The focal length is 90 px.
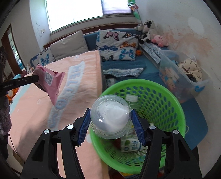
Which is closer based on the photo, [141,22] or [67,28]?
[141,22]

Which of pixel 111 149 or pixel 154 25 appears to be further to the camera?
pixel 154 25

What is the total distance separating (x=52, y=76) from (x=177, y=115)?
0.342 m

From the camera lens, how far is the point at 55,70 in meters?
0.442

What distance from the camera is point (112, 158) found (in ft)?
0.463

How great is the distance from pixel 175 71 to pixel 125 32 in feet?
3.124

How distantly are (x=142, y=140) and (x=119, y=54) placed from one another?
3.442 feet

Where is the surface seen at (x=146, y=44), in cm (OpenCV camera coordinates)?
(46.6, -59.3, 94.8)

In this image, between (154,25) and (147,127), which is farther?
(154,25)

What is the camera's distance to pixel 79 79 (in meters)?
0.332

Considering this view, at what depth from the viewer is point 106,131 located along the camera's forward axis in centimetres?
10.9

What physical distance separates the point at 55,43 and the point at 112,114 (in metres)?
1.470

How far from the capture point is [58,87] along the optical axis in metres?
0.149

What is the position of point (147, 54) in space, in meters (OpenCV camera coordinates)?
(0.470, -0.442, 0.971)

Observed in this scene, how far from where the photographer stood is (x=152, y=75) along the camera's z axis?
0.743 metres

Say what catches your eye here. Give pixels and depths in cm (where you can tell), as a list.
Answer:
- plastic bottle (131, 98): 27.2 cm
- clear plastic cup (110, 115)
- green perforated basket (163, 93): 24.5 cm
- carton (131, 144): 25.5 cm

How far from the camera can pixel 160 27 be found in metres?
0.755

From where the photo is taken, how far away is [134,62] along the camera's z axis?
3.076 feet
